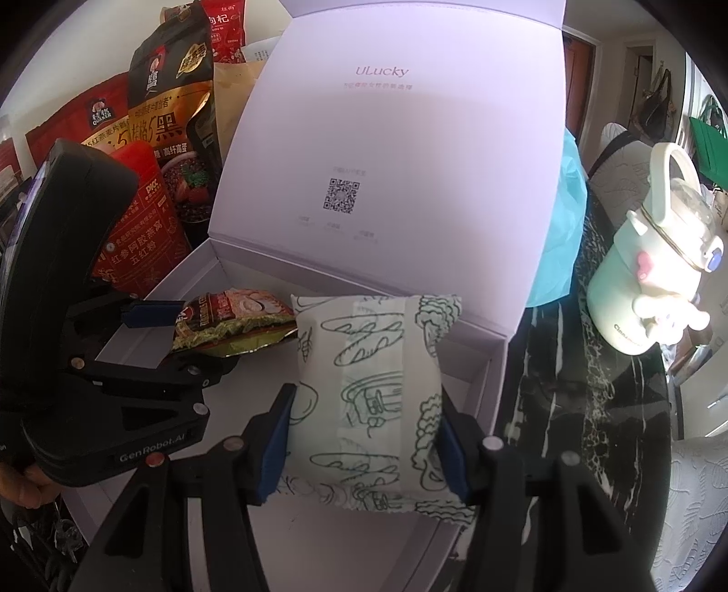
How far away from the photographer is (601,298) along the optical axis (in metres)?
0.182

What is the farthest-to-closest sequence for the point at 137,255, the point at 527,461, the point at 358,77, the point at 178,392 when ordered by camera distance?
the point at 137,255
the point at 358,77
the point at 178,392
the point at 527,461

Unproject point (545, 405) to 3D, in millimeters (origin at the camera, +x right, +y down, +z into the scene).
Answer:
(132, 64, 161)

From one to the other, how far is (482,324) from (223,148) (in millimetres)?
236

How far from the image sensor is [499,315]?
128 mm

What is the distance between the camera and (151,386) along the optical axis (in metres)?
0.094

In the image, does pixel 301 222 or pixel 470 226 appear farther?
pixel 301 222

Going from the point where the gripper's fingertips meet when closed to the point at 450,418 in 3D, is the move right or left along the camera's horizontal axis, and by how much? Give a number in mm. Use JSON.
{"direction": "right", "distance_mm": 29}

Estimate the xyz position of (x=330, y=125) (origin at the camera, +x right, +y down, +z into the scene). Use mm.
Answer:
(-19, -116, 142)

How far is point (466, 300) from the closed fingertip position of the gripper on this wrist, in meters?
0.068

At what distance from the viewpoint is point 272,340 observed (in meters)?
0.143

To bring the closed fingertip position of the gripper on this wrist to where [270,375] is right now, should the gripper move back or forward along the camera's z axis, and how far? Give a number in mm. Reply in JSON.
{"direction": "forward", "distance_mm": 49}

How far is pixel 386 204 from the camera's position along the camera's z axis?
139 mm

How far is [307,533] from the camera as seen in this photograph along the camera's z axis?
11.6 cm

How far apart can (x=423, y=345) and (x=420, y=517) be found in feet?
0.329

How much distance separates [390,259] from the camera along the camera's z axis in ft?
0.473

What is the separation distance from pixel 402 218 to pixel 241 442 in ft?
0.405

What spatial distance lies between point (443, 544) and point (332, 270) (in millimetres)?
147

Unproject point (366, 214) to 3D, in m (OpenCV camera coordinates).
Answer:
(0.003, -0.054, 0.144)

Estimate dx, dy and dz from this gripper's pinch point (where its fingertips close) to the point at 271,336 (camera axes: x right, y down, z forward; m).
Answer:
(-0.048, -0.025, 0.014)

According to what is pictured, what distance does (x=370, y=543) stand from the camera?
112 millimetres

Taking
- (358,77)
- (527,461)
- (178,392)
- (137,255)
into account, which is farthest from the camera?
(137,255)

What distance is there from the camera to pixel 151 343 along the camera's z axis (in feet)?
0.547

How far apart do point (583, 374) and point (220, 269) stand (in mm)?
313

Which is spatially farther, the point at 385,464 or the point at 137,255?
the point at 137,255

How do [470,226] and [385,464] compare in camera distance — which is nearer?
[385,464]

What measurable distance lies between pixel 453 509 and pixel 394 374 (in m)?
0.062
